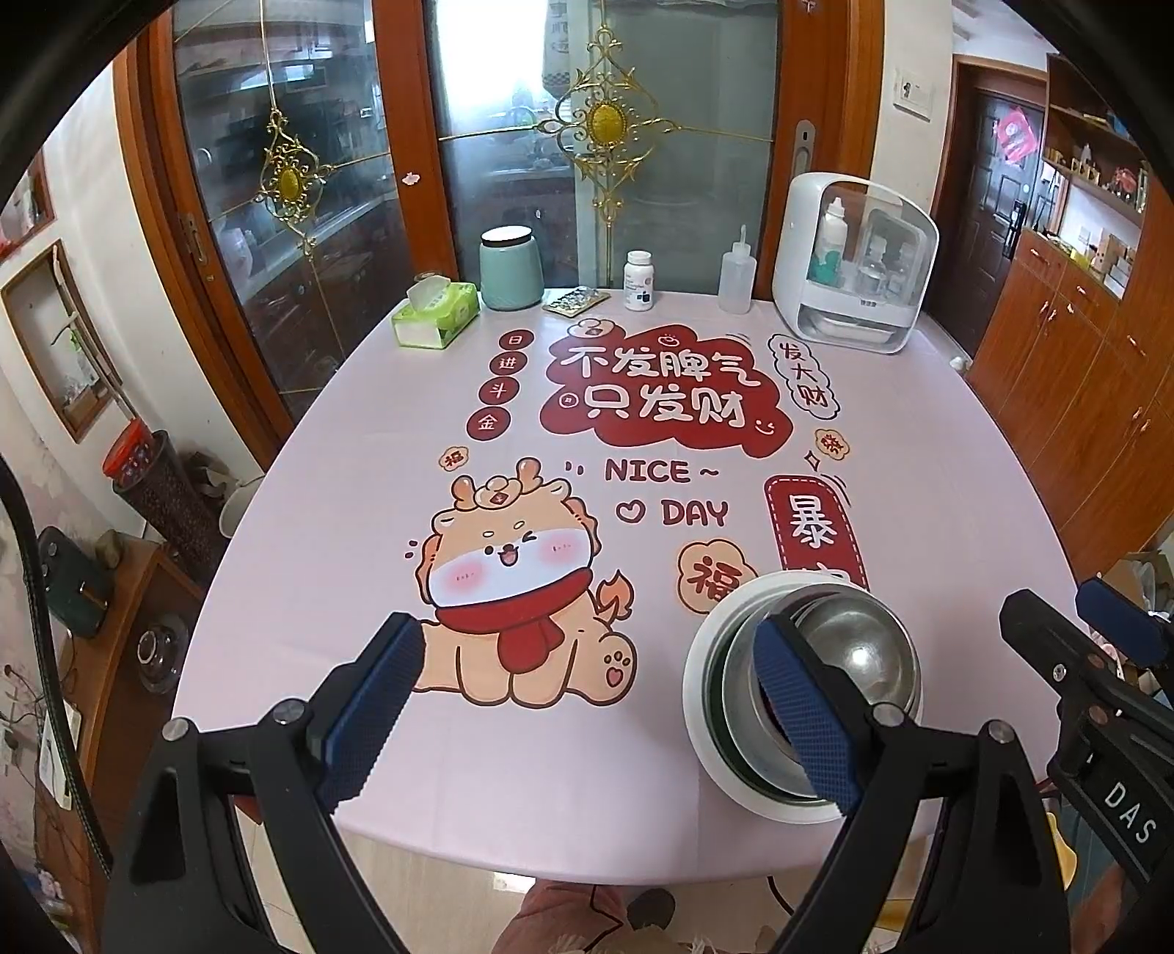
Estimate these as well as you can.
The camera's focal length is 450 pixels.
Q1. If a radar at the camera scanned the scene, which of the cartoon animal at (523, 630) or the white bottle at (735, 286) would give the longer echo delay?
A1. the white bottle

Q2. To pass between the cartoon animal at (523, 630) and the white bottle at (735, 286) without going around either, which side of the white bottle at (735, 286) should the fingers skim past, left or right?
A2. left

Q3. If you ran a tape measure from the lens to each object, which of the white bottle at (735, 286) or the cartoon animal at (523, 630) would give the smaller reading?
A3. the cartoon animal

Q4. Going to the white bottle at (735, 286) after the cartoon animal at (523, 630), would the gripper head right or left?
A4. right

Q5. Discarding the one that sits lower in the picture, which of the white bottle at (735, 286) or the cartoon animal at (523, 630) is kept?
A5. the white bottle

